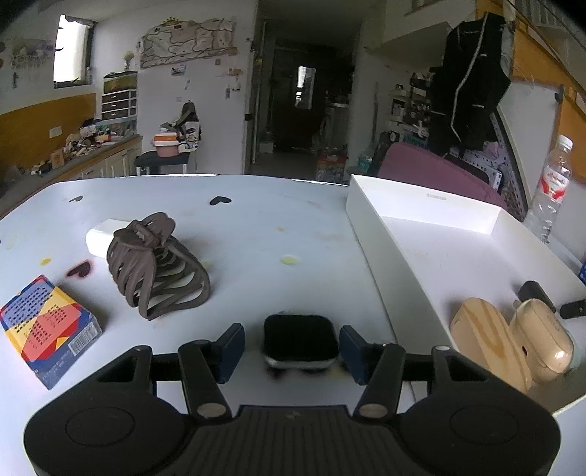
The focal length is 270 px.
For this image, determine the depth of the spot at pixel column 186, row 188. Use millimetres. 373
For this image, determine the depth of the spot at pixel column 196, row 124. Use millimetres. 1682
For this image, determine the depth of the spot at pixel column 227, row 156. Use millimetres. 2484
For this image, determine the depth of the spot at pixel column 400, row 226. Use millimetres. 332
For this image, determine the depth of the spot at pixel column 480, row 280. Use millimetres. 250
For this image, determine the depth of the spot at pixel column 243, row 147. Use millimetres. 2452
